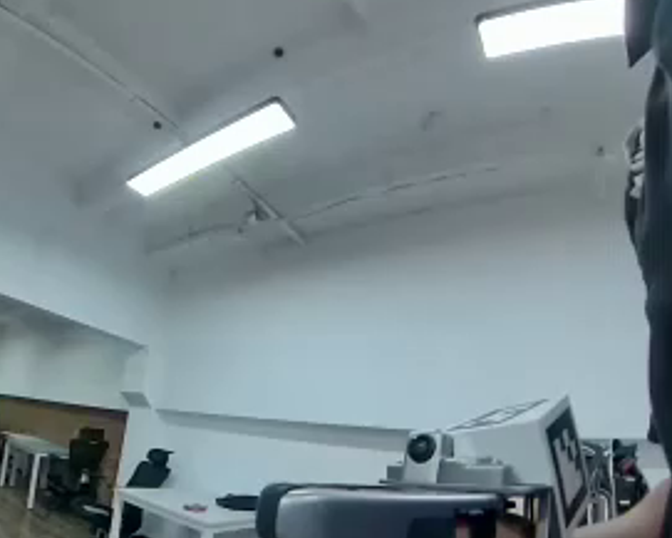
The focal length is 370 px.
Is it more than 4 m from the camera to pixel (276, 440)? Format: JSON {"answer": false}
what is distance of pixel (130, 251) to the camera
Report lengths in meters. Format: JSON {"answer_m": 3.55}
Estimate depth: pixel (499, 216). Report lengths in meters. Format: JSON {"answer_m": 2.92}
